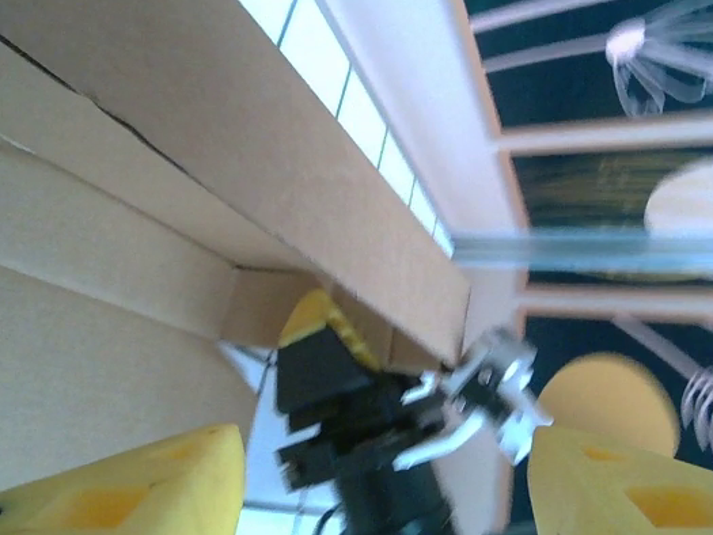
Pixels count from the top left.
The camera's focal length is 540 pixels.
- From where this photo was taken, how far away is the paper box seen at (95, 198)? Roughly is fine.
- 11 in
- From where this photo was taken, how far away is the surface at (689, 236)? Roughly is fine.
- 29 in
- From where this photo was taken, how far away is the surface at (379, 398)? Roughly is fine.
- 11 in
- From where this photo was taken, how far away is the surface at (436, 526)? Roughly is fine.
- 10 in
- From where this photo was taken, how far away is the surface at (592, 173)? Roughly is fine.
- 26 in
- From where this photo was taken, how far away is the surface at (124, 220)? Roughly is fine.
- 12 in
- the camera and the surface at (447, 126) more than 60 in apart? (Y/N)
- N
